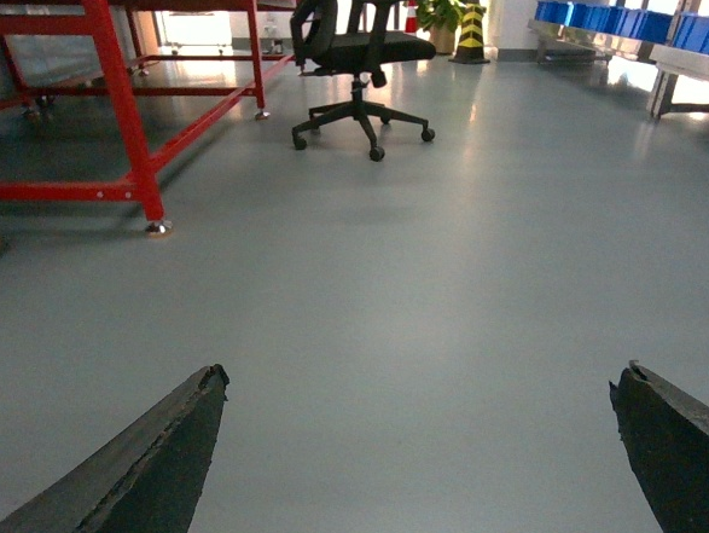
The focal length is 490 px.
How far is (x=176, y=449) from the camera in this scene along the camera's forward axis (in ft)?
0.273

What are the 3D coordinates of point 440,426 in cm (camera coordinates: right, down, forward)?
(14.6, 27.3, 81.8)

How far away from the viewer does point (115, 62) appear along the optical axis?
1195 mm

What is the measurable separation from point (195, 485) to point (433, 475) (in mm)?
720

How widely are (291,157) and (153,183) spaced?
2.420 ft

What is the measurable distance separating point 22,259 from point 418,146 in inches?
59.99

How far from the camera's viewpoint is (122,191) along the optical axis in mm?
1384

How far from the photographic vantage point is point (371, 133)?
1.996 m

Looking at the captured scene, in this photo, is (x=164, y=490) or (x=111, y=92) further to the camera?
(x=111, y=92)

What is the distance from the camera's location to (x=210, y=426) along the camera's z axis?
3.78 inches

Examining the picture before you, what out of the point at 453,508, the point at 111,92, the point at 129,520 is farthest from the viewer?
the point at 111,92

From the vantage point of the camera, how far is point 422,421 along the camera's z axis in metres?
0.827

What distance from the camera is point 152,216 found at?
56.02 inches

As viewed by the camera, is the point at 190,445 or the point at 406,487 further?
the point at 406,487

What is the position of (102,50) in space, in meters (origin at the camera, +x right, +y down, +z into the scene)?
(-0.604, -0.519, 1.178)

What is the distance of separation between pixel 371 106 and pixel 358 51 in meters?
0.341

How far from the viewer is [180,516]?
86mm

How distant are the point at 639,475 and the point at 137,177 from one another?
145.6cm

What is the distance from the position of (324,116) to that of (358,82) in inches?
8.46

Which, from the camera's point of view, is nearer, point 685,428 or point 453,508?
point 685,428

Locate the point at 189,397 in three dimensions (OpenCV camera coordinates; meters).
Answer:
(-0.030, 0.024, 0.088)

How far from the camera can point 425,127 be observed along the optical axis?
2.197m

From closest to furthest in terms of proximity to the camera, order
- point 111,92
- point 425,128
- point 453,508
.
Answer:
point 453,508
point 111,92
point 425,128
